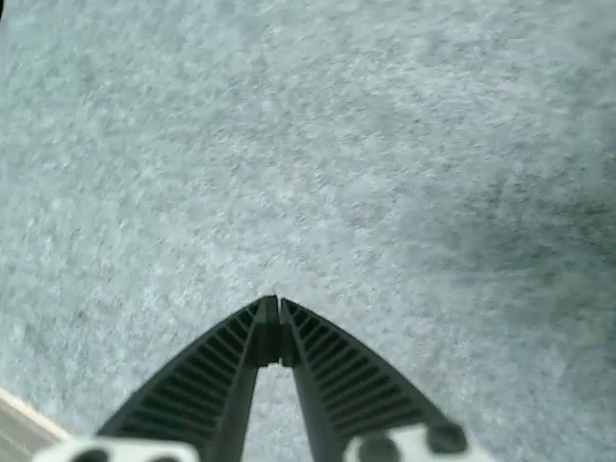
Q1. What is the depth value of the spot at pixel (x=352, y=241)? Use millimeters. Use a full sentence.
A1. The spot at pixel (x=352, y=241) sits 215 millimeters from the camera.

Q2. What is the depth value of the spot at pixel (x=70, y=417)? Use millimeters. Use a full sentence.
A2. The spot at pixel (x=70, y=417) sits 248 millimeters from the camera.

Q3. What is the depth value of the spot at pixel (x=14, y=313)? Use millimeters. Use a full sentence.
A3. The spot at pixel (x=14, y=313) sits 252 millimeters from the camera.

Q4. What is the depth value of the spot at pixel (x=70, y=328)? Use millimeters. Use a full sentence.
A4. The spot at pixel (x=70, y=328) sits 246 millimeters from the camera.

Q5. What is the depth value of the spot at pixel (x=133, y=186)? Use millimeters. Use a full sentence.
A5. The spot at pixel (x=133, y=186) sits 236 millimeters from the camera.

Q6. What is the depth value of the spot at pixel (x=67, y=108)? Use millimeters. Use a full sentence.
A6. The spot at pixel (x=67, y=108) sits 246 millimeters from the camera.

